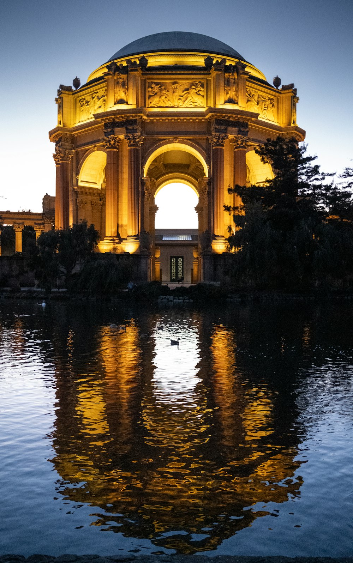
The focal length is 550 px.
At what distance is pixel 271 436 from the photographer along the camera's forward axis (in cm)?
583

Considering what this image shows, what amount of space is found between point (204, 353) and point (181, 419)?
5.20m

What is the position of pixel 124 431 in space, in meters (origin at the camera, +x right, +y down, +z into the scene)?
(-0.57, 1.62, 6.00)

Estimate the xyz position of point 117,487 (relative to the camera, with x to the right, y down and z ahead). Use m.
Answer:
(-0.47, 1.63, 4.38)

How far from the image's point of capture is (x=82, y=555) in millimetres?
3166

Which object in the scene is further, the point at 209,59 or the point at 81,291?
the point at 209,59

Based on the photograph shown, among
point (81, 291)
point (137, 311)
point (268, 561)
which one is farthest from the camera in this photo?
point (81, 291)

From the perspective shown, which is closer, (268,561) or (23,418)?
(268,561)

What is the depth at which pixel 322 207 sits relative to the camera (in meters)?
36.7

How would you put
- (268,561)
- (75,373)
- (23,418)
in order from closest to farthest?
(268,561) < (23,418) < (75,373)

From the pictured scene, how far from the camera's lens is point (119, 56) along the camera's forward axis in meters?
51.0

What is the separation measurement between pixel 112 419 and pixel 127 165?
40943 mm

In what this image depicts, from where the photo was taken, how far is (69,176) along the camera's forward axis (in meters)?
52.2

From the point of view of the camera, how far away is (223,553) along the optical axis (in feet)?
10.8

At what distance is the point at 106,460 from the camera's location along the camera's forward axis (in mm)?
5016

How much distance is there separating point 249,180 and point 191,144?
35.1ft

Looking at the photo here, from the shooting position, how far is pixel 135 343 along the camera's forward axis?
13344 mm

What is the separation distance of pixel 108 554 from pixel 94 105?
49.9 meters

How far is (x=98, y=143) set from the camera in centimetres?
4888

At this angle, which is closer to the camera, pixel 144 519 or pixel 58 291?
pixel 144 519

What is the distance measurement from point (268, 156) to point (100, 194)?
814 inches

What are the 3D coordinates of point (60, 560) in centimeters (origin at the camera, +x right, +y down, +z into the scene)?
(-65, 155, 308)

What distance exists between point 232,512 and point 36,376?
5.96 metres
